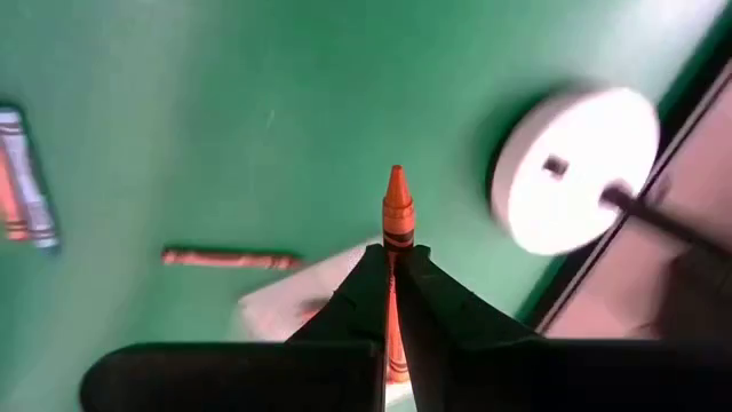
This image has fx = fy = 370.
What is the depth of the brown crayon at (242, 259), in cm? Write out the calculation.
Actual span ≈ 8.9 cm
Edges: (161, 256), (301, 262)
Span in the image = sqrt((301 - 161)^2 + (262 - 256)^2) = 140 px
Distance from the camera = focal length * actual span / span in the image = 370 * 8.9 / 140 = 23.5 cm
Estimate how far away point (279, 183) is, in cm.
23.7
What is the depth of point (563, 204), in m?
0.27
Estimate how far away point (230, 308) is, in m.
0.27
